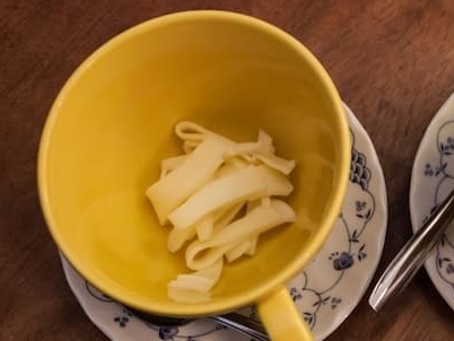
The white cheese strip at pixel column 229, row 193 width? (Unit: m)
~0.011 m.
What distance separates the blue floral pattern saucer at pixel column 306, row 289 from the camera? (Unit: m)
~0.516 m.
